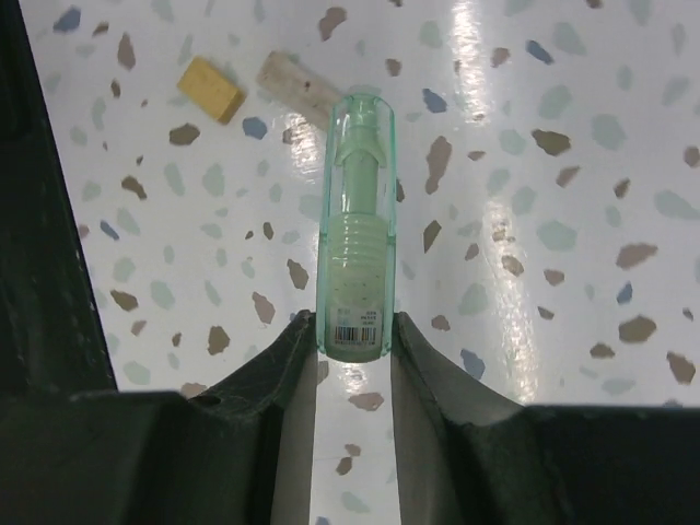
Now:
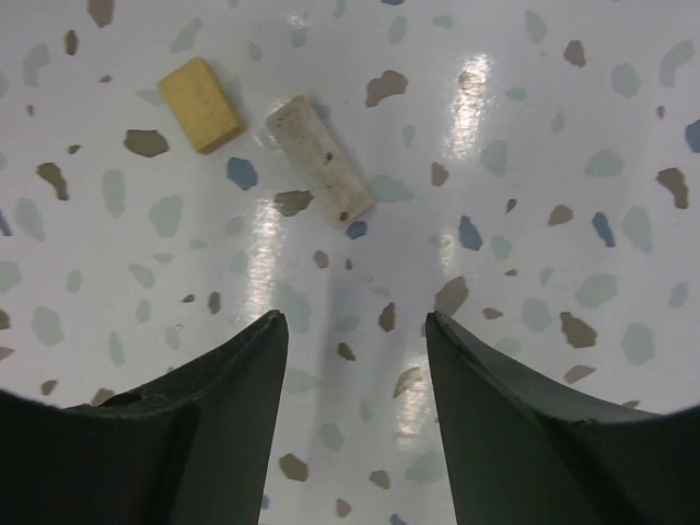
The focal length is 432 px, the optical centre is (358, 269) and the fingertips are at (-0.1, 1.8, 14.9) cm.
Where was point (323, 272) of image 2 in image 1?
[337, 173]
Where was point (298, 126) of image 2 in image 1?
[278, 73]
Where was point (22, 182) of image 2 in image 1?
[114, 197]
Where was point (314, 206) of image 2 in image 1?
[312, 126]
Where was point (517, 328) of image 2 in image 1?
[502, 158]
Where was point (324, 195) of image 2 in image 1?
[314, 113]
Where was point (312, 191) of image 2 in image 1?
[305, 115]
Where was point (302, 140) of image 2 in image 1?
[284, 81]
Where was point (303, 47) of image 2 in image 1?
[265, 20]
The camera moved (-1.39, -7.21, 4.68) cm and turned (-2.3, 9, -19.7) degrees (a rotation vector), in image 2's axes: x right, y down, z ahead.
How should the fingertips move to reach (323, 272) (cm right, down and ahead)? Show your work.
Match in image 1: (337, 173)
Lens distortion: small
Corrected for the turn = (337, 173) rotated by (2.3, -9, 19.7) degrees = (306, 140)
Disparity in y = 140 - 272 = -132 px
Pixels from centre = 140 - 269 = -129 px
Depth = (focal length * move down - pixels from centre * move ahead) / disparity = (432 * (-7.21) - (-129) * 4.68) / (-132) = (-3114.72 - (-603.72)) / (-132) = -2511 / (-132) = 19.0 cm
Right of the camera = (x - centre x) * depth / focal length = (323 - 358) * 19.0 / 432 = -1.5 cm
Down from the camera = (y - centre y) * depth / focal length = (272 - 269) * 19.0 / 432 = 0.1 cm
From the fingertips = (right, down, depth) - fingertips = (-1.5, 0.1, 19.0) - (-0.1, 1.8, 14.9) = (-1.4, -1.7, 4.1) cm
Would the fingertips close on that exact spot? no
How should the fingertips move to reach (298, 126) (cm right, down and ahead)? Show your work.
Match in image 1: (278, 73)
Lens distortion: small
Corrected for the turn = (278, 73) rotated by (2.3, -9, 19.7) degrees = (283, 17)
Disparity in y = 17 - 126 = -109 px
Pixels from centre = 17 - 269 = -252 px
Depth = (focal length * move down - pixels from centre * move ahead) / disparity = (432 * (-7.21) - (-252) * 4.68) / (-109) = (-3114.72 - (-1179.36)) / (-109) = -1935.36 / (-109) = 17.8 cm
Right of the camera = (x - centre x) * depth / focal length = (298 - 358) * 17.8 / 432 = -2.5 cm
Down from the camera = (y - centre y) * depth / focal length = (126 - 269) * 17.8 / 432 = -5.9 cm
From the fingertips = (right, down, depth) - fingertips = (-2.5, -5.9, 17.8) - (-0.1, 1.8, 14.9) = (-2.4, -7.7, 2.9) cm
Would the fingertips close on that exact spot? no
